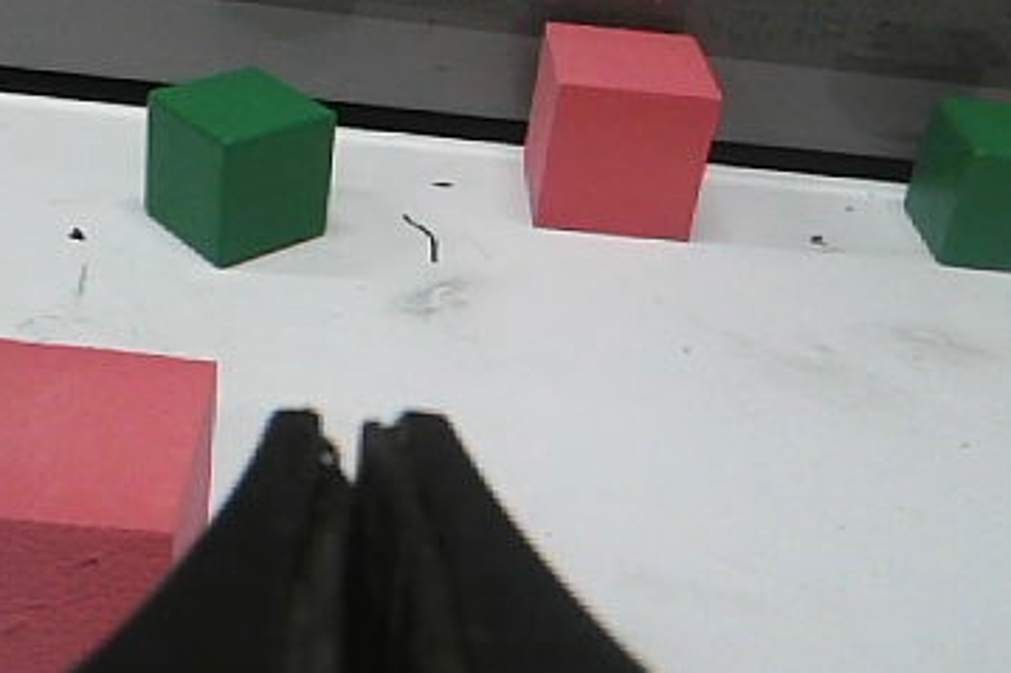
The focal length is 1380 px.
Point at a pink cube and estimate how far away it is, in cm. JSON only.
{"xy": [626, 111], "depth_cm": 49.7}
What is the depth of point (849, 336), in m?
0.477
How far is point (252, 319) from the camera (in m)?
0.450
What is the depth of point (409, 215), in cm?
52.2
